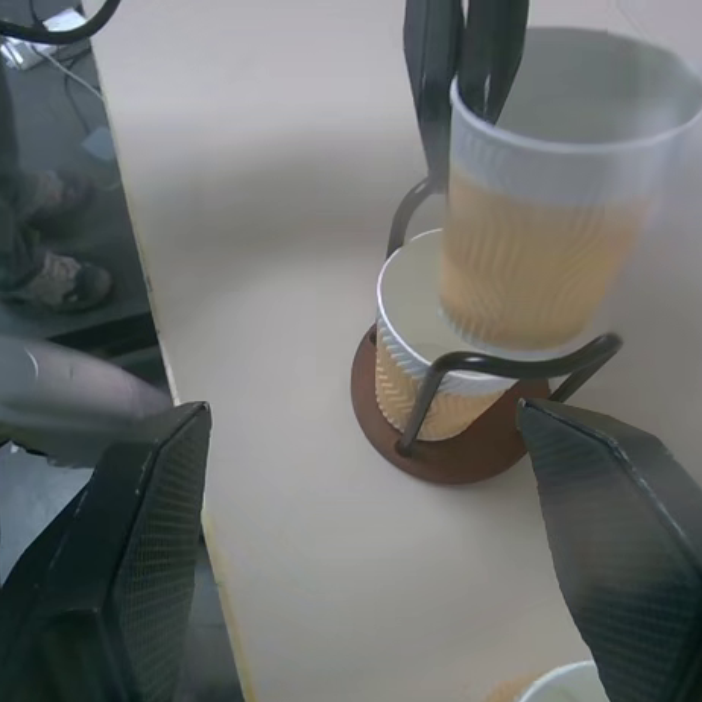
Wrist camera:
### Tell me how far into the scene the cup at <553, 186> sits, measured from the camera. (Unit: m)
Approximately 0.152 meters.

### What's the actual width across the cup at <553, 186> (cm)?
Around 6.1 centimeters, I'd say.

